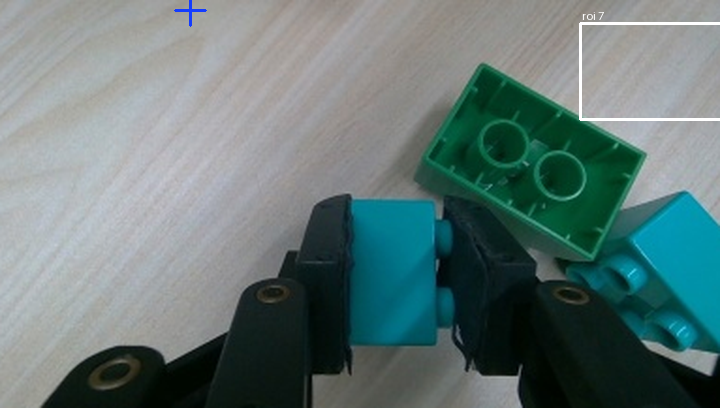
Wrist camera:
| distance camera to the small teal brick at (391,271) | 3.4 inches |
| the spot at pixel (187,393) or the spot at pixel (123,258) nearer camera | The spot at pixel (187,393) |
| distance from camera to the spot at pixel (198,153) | 5.1 inches |
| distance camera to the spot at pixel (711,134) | 5.1 inches |
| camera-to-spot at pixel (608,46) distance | 5.3 inches |
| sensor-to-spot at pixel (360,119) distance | 5.1 inches |
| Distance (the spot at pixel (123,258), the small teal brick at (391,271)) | 3.4 inches |
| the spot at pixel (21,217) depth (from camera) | 4.9 inches |
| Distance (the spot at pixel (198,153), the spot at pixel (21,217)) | 2.2 inches |
